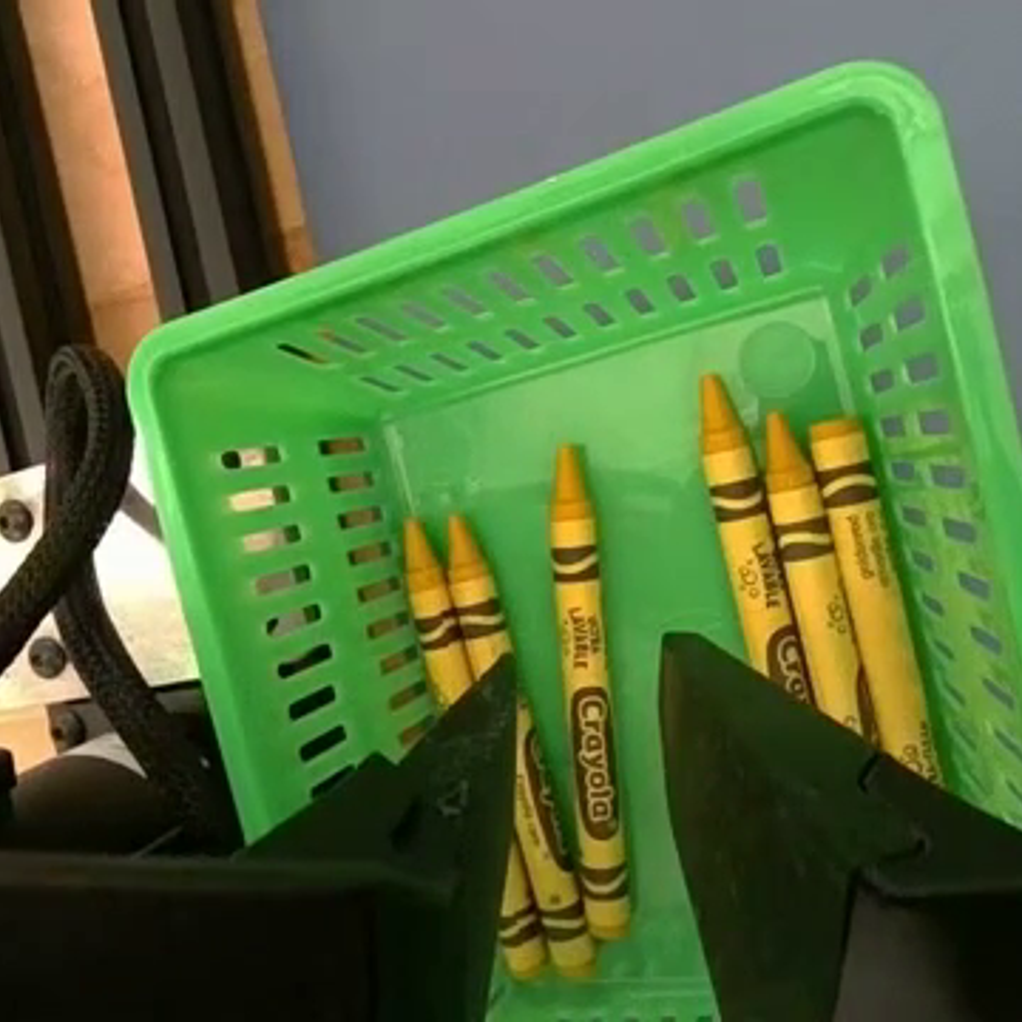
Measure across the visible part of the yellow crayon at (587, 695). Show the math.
Physical size: about 9.1 cm
Endpoints: (565, 446), (609, 938)
Size in the image = sqrt((609 - 565)^2 + (938 - 446)^2) = 494 px
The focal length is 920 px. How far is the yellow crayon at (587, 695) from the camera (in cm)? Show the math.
Distance = focal length * physical size / size in the image = 920 * 9.1 / 494 = 16.9 cm
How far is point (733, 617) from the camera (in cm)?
16.4
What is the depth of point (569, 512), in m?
0.165
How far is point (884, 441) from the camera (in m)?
0.147
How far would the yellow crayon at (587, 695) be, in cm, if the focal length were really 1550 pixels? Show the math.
Distance = focal length * physical size / size in the image = 1550 * 9.1 / 494 = 28.6 cm
